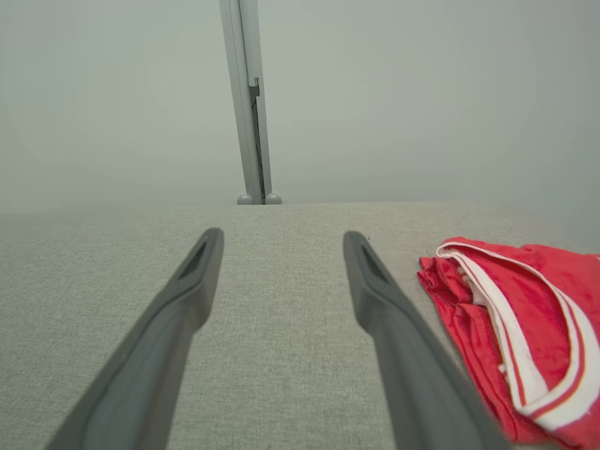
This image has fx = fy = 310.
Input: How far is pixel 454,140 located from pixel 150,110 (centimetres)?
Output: 64.9 cm
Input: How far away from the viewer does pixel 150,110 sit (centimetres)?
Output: 64.4 cm
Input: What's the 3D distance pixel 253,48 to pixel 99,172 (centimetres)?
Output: 48.3 cm
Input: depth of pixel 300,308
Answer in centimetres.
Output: 25.7 cm
